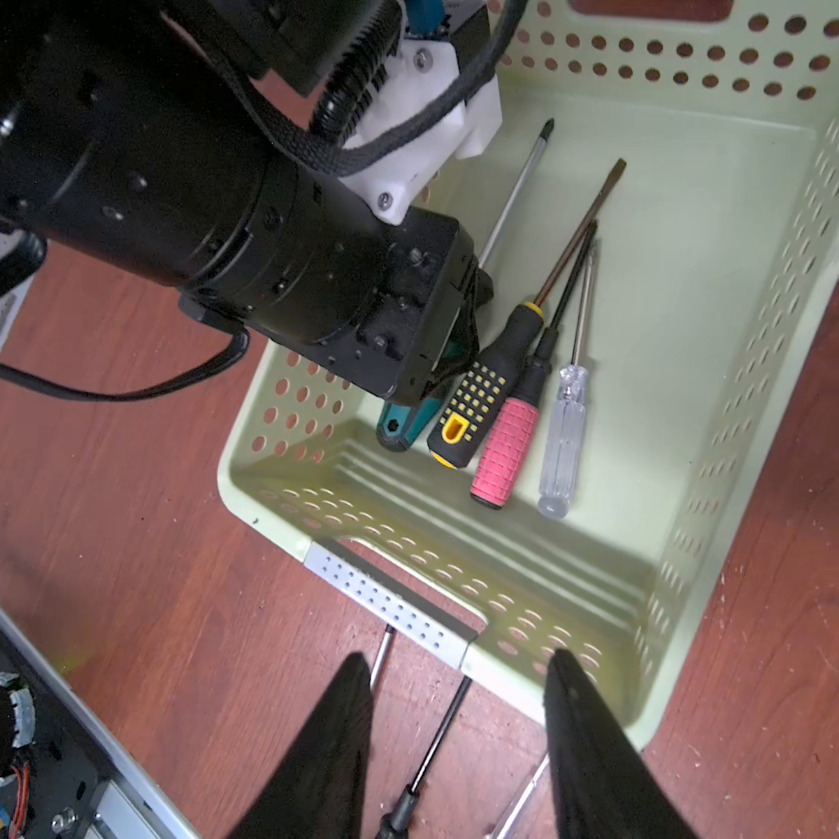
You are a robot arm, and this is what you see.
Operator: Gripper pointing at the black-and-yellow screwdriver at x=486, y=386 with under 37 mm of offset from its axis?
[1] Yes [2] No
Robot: [1] Yes
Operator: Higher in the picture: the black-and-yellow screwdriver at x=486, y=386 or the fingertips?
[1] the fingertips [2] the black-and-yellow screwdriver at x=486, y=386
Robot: [2] the black-and-yellow screwdriver at x=486, y=386
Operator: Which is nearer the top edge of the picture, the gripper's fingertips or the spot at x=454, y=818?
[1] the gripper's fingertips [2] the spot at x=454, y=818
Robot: [1] the gripper's fingertips
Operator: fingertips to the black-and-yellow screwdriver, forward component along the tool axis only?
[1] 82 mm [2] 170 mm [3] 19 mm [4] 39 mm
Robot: [2] 170 mm
